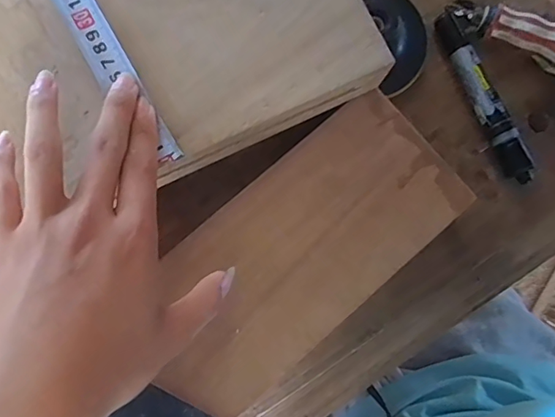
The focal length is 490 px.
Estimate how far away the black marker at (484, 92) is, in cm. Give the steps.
Edge pixels: (441, 14), (526, 184)
Real size across the view ≈ 13.9 cm
Size in pixels = √((526 - 441)² + (184 - 14)²) = 190 px
Depth = focal length × real size / size in pixels = 490 × 13.9 / 190 = 35.8 cm
